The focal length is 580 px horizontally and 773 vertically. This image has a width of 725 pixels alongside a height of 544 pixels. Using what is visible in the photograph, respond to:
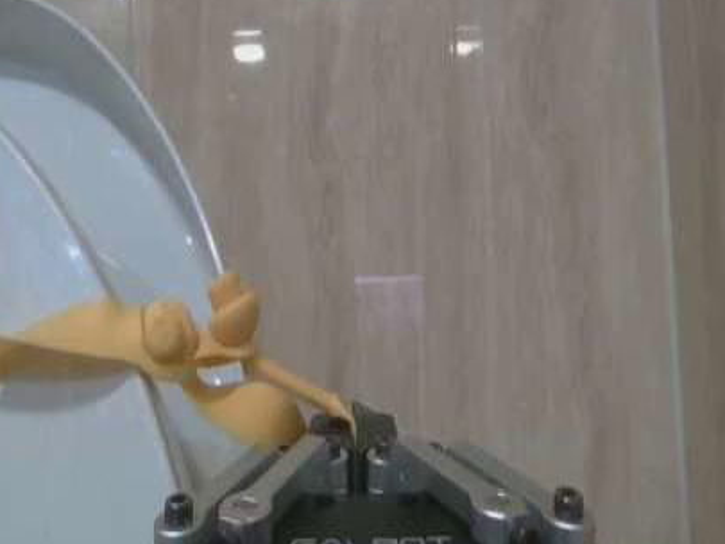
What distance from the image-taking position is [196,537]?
0.117 m

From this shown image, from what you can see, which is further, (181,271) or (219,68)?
(219,68)

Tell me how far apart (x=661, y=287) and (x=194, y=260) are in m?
0.402

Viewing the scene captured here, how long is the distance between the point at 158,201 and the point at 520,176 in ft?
1.114

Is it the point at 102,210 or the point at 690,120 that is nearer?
the point at 102,210

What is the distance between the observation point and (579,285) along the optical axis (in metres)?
0.498

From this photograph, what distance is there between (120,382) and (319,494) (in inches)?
2.97

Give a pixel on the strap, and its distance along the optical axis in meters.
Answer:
(22, 353), 0.175 meters

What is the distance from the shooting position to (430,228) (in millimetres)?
507

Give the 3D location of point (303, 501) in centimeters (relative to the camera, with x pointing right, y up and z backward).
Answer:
(-1.5, -4.2, -14.2)

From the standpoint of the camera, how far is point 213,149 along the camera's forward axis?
512 mm

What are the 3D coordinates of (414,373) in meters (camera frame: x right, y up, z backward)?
(0.042, -0.064, -0.491)

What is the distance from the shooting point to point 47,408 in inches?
6.95

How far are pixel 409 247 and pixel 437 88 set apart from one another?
113 millimetres

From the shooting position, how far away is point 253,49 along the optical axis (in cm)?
52.1

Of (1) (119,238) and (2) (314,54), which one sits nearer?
(1) (119,238)

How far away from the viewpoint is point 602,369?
19.25 inches

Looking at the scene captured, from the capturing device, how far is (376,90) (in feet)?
1.707
